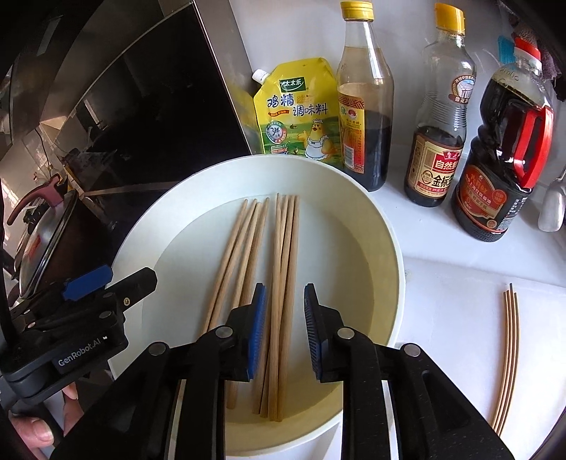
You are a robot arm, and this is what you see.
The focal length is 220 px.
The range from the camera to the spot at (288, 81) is 24.6cm.
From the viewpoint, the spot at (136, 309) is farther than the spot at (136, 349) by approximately 3.6cm.
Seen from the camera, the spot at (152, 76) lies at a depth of 19.5cm.
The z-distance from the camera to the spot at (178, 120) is 26.2cm.
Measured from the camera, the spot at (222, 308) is 20.1cm away.
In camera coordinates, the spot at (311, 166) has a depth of 21.6cm.
